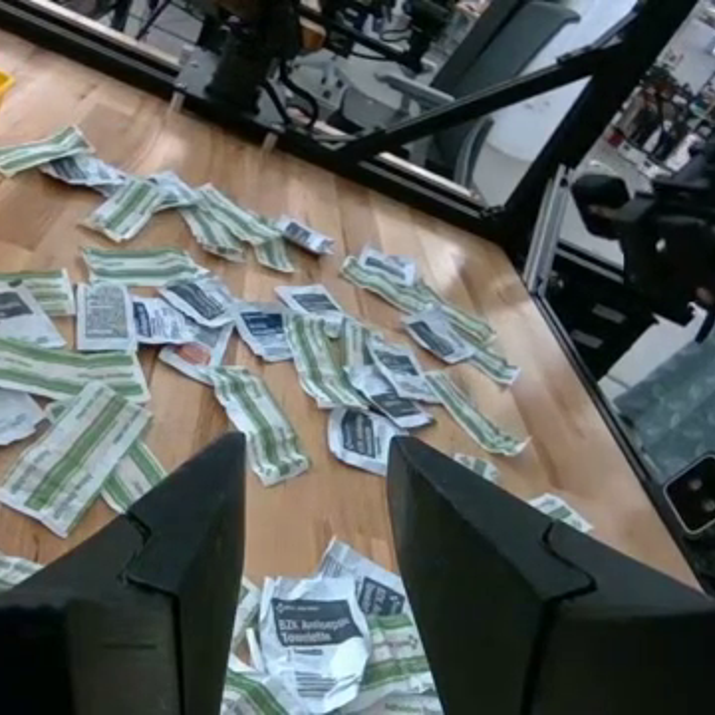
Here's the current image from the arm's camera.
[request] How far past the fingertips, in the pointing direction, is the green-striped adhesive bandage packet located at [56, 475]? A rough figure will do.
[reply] The green-striped adhesive bandage packet located at [56, 475] is 0.14 m ahead.
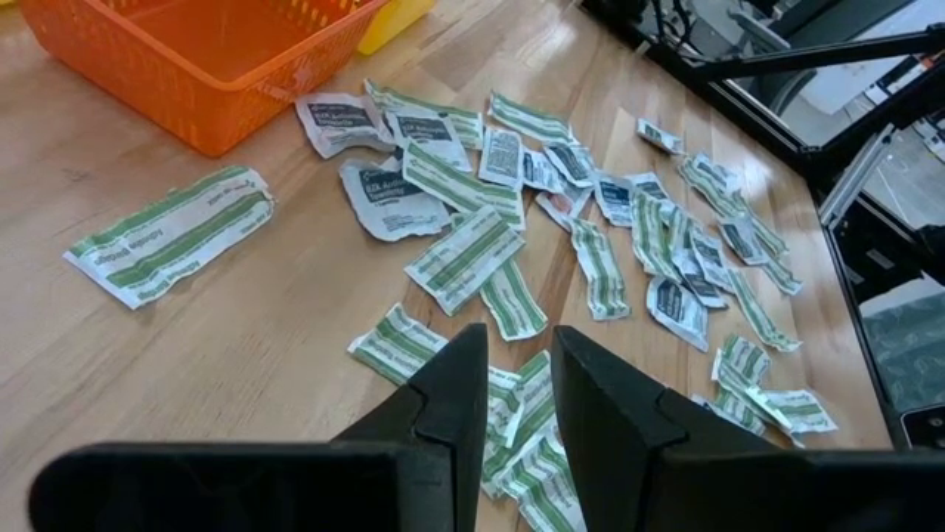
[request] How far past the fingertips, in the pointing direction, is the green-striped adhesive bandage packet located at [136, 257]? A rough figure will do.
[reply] The green-striped adhesive bandage packet located at [136, 257] is 0.09 m ahead.
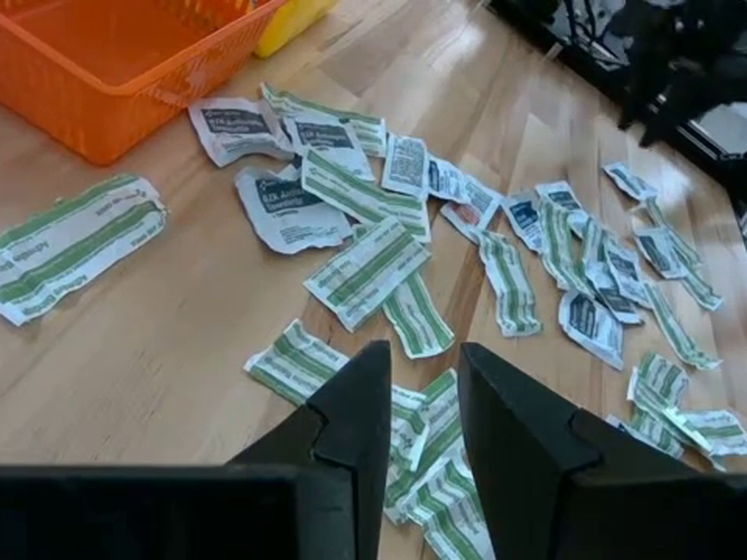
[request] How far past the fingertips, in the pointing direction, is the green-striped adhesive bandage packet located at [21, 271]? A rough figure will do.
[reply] The green-striped adhesive bandage packet located at [21, 271] is 0.08 m ahead.
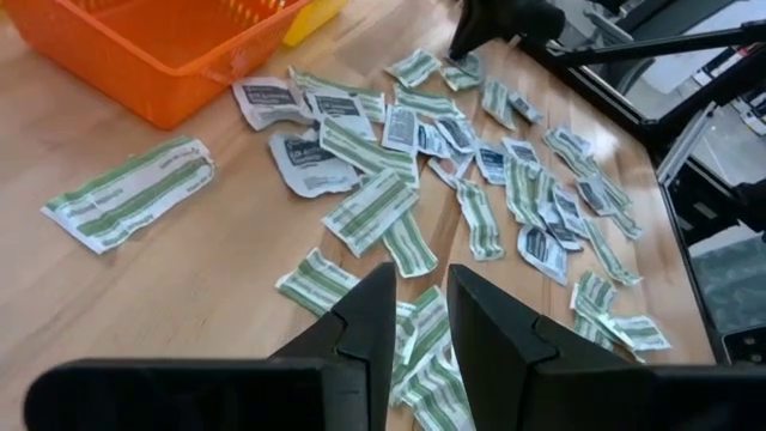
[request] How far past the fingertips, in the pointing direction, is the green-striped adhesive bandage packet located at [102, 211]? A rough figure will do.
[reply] The green-striped adhesive bandage packet located at [102, 211] is 0.08 m ahead.
